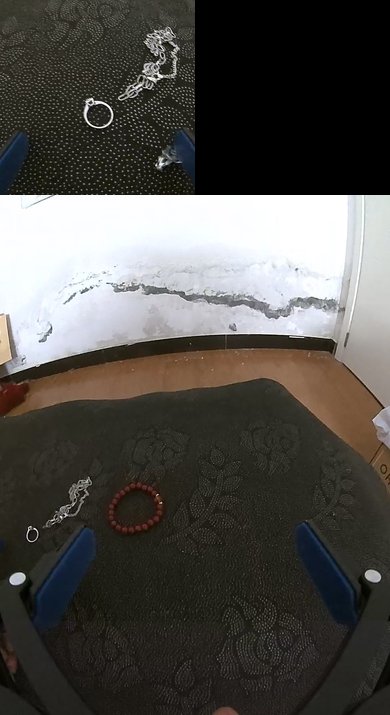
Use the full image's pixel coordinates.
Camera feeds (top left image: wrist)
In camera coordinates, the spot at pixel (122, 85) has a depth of 139 mm.
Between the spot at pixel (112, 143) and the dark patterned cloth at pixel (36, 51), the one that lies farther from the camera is the dark patterned cloth at pixel (36, 51).
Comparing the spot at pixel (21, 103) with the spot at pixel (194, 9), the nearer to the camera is the spot at pixel (21, 103).
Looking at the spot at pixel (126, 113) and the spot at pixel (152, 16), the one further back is the spot at pixel (152, 16).
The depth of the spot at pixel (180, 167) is 109 mm.
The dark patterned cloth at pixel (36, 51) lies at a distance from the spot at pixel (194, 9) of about 186 mm.
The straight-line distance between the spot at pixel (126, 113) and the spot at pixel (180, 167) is 52 mm.
